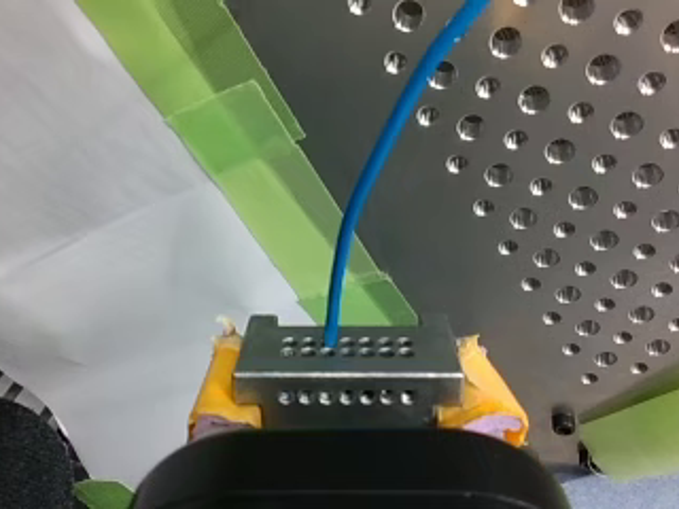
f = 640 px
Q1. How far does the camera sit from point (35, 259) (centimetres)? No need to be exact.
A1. About 31 centimetres

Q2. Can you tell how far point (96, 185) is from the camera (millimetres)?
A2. About 258 millimetres

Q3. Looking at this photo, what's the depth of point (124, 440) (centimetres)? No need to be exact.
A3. About 40 centimetres

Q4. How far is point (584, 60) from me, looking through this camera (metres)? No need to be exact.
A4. About 0.18 metres

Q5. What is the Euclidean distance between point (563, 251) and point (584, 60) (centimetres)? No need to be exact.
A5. About 7 centimetres

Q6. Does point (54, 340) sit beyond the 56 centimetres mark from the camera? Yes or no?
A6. No

